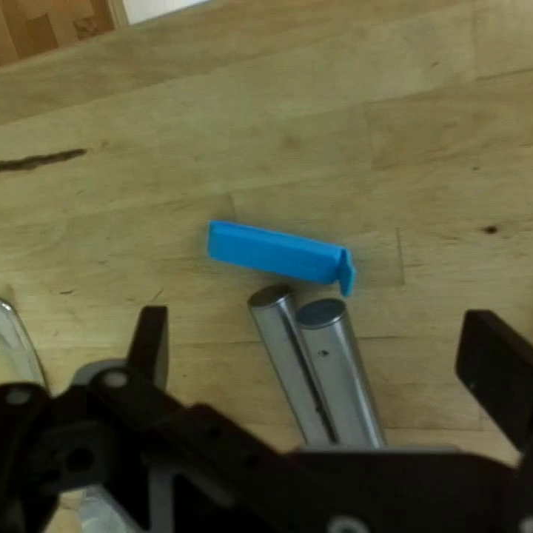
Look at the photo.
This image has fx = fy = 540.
- what is distance of the blue clip to the camera
Reply in plain English.
- 8.3in.
- How long is the blue clip at its longest point? Reply in plain English.
- around 2.3in
- Set the gripper width for the blue clip: how wide is it? Reply in plain English.
- Probably around 0.6in.
